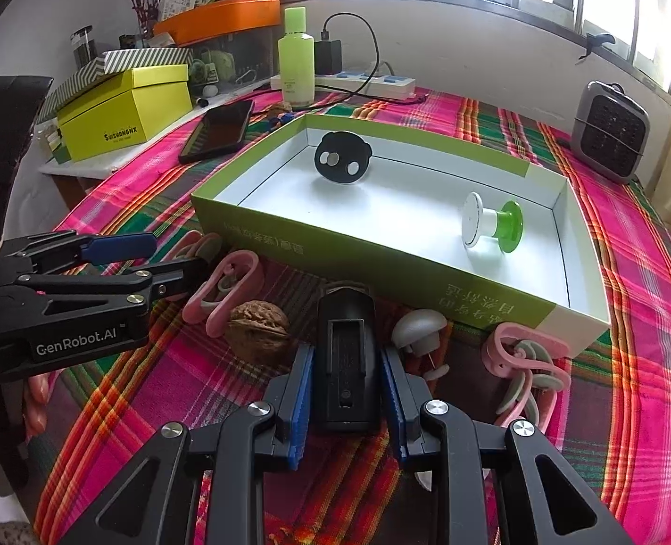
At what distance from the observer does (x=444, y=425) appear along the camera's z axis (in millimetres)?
68

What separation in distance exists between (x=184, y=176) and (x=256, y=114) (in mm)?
161

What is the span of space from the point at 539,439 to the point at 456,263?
0.12 m

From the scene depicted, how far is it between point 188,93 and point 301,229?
49.6cm

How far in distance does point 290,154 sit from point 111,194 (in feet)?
0.72

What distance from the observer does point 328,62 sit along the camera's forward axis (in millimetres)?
404

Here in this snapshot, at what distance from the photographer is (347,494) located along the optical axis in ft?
0.29

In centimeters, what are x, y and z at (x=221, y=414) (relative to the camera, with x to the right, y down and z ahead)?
(-5.1, 6.3, 11.2)

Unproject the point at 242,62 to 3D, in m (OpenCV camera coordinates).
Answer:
(-0.202, -0.450, 0.481)

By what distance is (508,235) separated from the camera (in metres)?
0.15

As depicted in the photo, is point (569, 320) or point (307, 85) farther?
point (307, 85)

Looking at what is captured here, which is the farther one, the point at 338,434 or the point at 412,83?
the point at 412,83

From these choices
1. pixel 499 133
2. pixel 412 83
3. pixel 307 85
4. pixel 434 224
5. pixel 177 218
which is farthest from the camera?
pixel 412 83

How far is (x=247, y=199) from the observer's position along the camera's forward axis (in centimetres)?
20.8

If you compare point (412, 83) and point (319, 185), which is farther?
point (412, 83)

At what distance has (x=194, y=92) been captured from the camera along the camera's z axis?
49.8 centimetres

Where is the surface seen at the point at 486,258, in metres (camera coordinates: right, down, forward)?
(0.094, -0.009, 0.163)

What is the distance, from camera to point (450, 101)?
1.303 feet

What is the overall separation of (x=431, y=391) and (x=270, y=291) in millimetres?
97

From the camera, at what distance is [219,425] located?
0.07 m

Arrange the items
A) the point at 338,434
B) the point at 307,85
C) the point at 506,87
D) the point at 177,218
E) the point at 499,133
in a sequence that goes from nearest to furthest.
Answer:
the point at 338,434 → the point at 177,218 → the point at 499,133 → the point at 307,85 → the point at 506,87

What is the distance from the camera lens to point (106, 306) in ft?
0.26

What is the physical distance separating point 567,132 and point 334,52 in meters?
0.50
